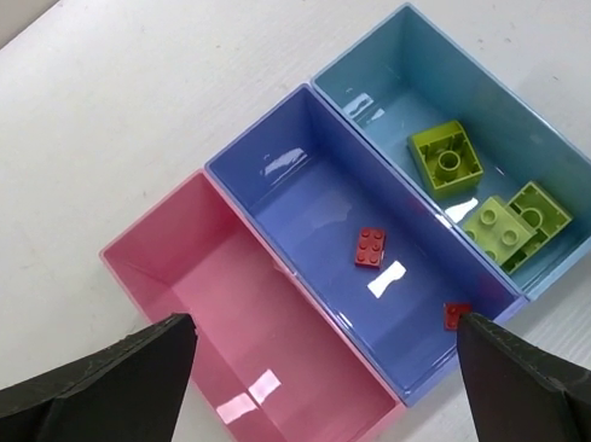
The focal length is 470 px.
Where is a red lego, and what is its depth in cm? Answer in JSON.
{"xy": [370, 246], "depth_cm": 29.5}
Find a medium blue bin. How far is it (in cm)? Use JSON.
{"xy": [405, 81], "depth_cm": 31.9}
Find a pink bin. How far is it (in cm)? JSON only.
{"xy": [301, 401], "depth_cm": 28.7}
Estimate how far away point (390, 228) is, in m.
0.30
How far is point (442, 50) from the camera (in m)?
0.26
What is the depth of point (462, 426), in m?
0.28
